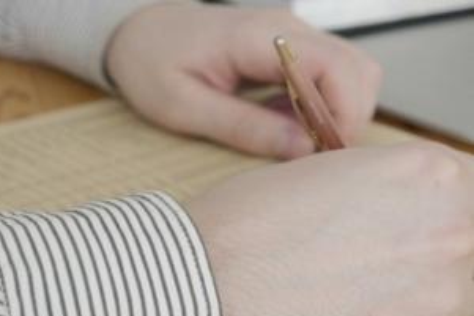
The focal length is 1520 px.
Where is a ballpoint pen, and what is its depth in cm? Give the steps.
Location: (307, 101)
Edges: (276, 36), (333, 148)
Size in the image = √((333 - 276)² + (148 - 36)²) = 126 px
Physical size ≈ 5.9 cm
Distance from the camera = focal length · physical size / size in the image = 1520 · 5.9 / 126 = 71.2 cm
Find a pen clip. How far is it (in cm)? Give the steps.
Location: (301, 113)
Edges: (285, 77), (318, 148)
Size in the image = √((318 - 285)² + (148 - 77)²) = 78 px
Physical size ≈ 3.8 cm
Distance from the camera = focal length · physical size / size in the image = 1520 · 3.8 / 78 = 74.1 cm
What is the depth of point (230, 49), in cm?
79.1
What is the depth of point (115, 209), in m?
0.61
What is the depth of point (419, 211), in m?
0.61
